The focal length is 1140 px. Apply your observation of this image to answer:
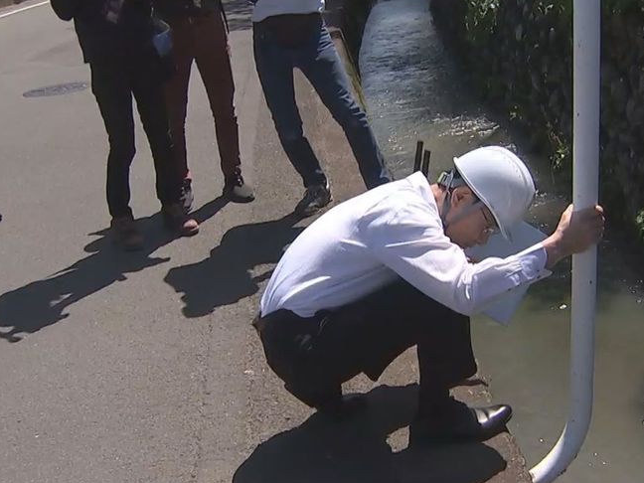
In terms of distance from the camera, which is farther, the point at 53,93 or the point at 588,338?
the point at 53,93

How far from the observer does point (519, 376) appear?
533cm

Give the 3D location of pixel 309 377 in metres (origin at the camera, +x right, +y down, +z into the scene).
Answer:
(-0.04, 0.42, 3.57)

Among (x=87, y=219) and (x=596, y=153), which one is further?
(x=87, y=219)

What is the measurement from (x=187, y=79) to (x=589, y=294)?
12.0 feet

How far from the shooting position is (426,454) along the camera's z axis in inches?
143

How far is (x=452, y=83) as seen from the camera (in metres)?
12.1

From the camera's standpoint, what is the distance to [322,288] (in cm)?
354

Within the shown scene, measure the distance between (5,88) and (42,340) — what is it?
7188 millimetres

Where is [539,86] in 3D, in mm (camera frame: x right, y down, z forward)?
(1652, -1178, 8614)

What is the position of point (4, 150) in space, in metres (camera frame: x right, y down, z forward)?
(-2.34, -0.67, 8.67)

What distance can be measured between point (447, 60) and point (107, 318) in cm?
897

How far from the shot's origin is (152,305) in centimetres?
524

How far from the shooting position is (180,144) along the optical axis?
20.6 feet

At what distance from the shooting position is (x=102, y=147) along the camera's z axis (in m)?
8.40

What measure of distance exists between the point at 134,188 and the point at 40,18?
13.5 meters

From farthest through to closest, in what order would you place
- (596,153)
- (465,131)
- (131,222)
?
1. (465,131)
2. (131,222)
3. (596,153)

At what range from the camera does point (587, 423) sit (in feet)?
11.3

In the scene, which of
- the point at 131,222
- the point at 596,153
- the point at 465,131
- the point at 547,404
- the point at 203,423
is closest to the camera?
the point at 596,153

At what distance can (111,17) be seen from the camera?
18.2 feet

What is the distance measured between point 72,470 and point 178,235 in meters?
2.40

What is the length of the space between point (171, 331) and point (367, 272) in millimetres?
1623

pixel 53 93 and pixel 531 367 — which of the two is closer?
pixel 531 367
